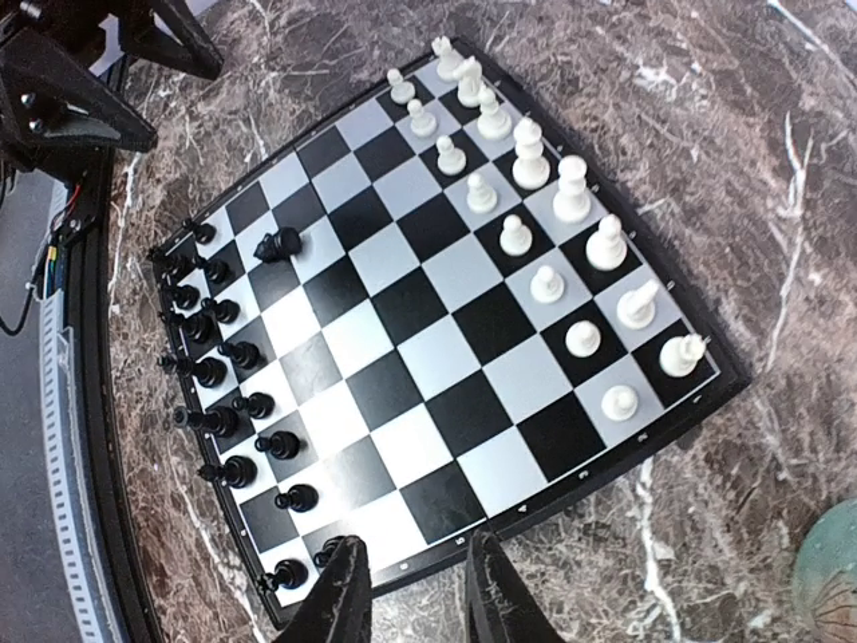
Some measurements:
Operator: For alignment with the marble, is a left correction of the hand required? True or false?
Robot: False.
Operator: Vertically, in the gripper's view, how far is the marble from the jaws' center line?
Robot: Up by 4.4 inches.
Operator: By how much, and which way, is the board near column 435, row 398 off to the side of the gripper?
Robot: Right by 0.3 inches.
Operator: Quick one: lateral offset from the jaws to the black pawn near column 301, row 496?
Robot: Left by 2.4 inches.
Operator: Along the approach direction, how far must the gripper still advance to reach the board?
Robot: 4.7 inches.
